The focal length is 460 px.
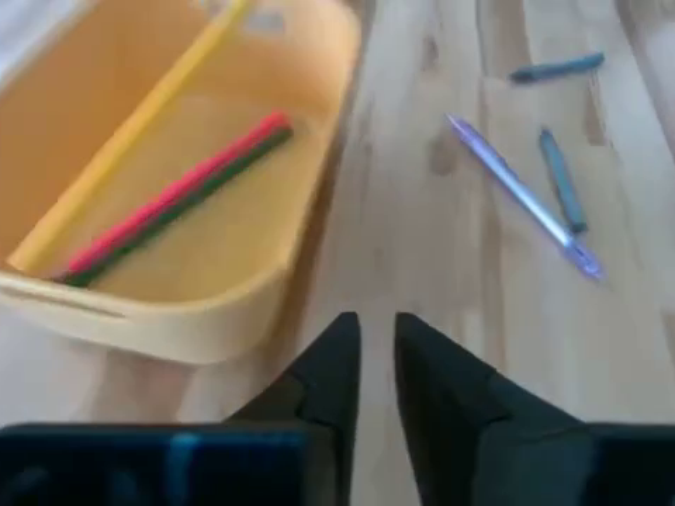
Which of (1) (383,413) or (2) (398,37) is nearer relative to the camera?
(1) (383,413)

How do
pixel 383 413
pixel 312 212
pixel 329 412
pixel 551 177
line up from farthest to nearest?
pixel 551 177 → pixel 312 212 → pixel 383 413 → pixel 329 412

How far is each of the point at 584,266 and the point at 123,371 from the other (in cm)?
24.0

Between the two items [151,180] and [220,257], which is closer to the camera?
[220,257]

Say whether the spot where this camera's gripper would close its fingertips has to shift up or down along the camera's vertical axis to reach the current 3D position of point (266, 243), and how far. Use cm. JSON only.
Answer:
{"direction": "up", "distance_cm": 2.5}

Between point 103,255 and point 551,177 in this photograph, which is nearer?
point 103,255

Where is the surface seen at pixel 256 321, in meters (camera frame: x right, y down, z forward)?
(-0.032, 0.027, 0.182)

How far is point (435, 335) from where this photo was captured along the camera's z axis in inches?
3.57

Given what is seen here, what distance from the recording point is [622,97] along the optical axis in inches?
13.37

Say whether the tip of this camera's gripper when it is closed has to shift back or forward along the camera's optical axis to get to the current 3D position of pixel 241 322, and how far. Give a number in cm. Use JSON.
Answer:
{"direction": "forward", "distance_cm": 6.1}

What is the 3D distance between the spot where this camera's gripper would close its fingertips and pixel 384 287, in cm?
12.7

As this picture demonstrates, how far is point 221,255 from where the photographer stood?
0.791ft

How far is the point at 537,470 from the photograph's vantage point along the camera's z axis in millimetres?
45

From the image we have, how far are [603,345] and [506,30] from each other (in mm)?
290

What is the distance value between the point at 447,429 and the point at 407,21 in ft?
1.293

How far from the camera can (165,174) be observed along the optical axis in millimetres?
269

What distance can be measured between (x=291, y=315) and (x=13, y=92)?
15.9 cm

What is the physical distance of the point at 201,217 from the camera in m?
0.254

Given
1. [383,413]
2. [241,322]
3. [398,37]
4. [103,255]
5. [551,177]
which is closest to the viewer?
[241,322]

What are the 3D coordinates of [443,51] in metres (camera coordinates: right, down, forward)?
(0.085, -0.162, 0.365)

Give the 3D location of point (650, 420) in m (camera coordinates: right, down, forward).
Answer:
(0.141, 0.076, 0.201)

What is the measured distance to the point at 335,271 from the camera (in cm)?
24.0

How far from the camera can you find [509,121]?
31.8cm

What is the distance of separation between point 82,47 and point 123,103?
4.0 cm

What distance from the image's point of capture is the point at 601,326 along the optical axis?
22.7 cm

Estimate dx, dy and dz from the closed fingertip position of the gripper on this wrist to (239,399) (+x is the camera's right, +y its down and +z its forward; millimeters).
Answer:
(-54, 44, 90)
